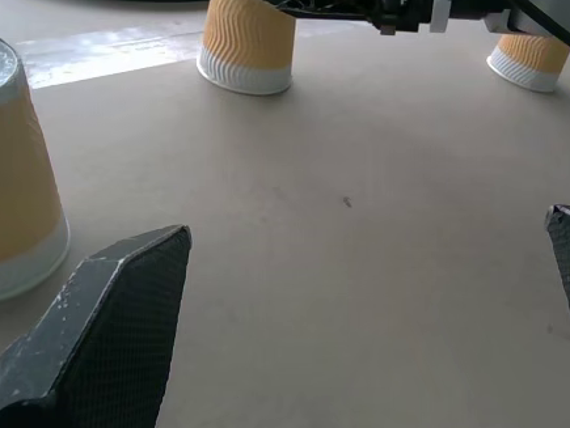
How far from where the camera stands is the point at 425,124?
0.373m

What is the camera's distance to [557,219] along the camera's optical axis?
3.64 inches

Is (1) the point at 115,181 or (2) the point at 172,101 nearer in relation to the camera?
(1) the point at 115,181

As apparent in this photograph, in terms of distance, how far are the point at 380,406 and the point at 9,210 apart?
153 millimetres

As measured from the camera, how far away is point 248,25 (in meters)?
0.335

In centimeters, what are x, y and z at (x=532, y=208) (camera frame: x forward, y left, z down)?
(31.6, -15.7, -0.3)

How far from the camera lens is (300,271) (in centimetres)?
23.7

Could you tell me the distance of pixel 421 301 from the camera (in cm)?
23.6

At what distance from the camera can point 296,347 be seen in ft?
0.670

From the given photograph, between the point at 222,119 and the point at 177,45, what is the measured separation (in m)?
0.106

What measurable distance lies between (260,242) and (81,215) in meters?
0.080

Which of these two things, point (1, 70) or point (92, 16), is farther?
point (92, 16)

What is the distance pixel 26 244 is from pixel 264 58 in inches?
7.97

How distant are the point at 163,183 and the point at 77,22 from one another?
19.4cm

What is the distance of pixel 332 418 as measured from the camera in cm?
18.4

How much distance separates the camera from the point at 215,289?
0.219 metres

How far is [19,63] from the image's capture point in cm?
17.9

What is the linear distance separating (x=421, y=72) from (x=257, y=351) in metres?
0.330

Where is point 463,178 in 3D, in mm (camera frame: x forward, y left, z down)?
(326, -115, -23)

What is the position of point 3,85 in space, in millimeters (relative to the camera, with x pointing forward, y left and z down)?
(171, 90, -41)

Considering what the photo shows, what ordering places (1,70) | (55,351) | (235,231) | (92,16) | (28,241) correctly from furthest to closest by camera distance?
1. (92,16)
2. (235,231)
3. (28,241)
4. (1,70)
5. (55,351)

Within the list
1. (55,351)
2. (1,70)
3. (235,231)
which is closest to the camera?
(55,351)

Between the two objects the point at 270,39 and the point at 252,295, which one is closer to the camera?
the point at 252,295
